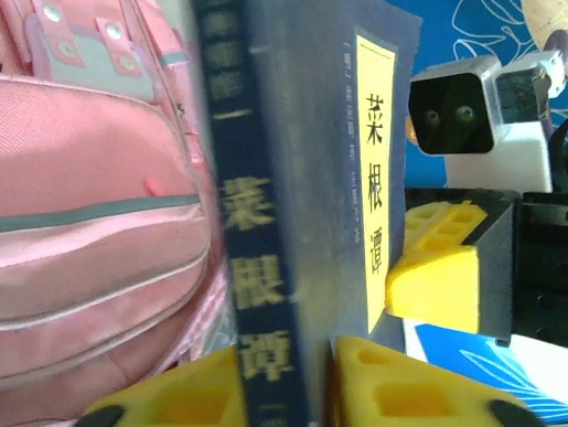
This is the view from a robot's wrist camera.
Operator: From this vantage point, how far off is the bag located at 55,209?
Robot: 26.5cm
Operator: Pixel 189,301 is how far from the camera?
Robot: 34.6cm
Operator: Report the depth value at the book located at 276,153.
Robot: 5.3cm
